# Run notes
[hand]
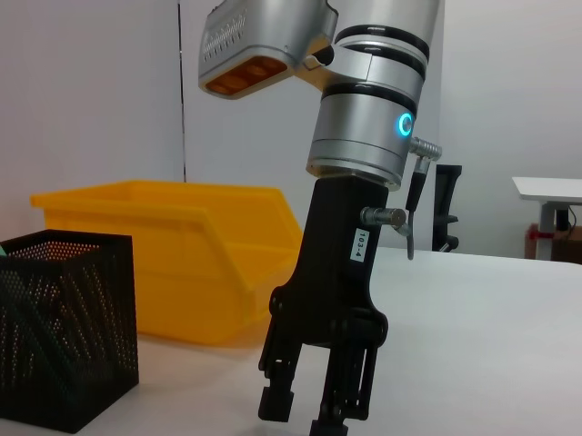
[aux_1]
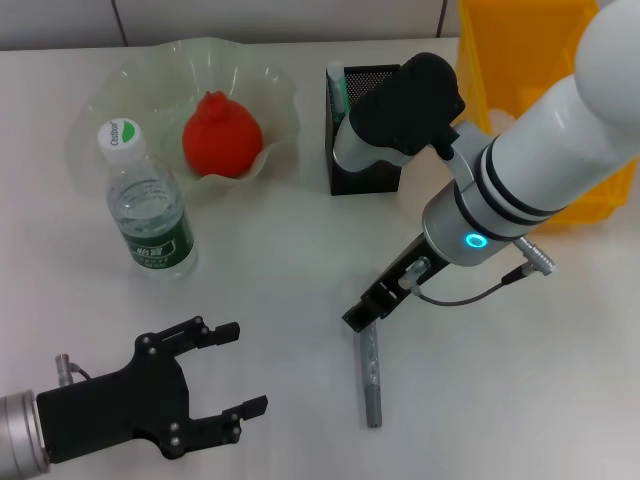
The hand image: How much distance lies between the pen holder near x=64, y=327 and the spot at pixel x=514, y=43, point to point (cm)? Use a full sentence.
The pen holder near x=64, y=327 and the spot at pixel x=514, y=43 are 256.7 cm apart.
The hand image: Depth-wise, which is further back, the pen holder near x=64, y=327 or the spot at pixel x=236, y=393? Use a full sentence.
Between the pen holder near x=64, y=327 and the spot at pixel x=236, y=393, the object deeper in the scene is the spot at pixel x=236, y=393.
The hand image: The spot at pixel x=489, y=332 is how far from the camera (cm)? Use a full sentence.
The camera sees the spot at pixel x=489, y=332 at a depth of 50.5 cm.
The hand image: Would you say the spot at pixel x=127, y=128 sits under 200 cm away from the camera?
Yes
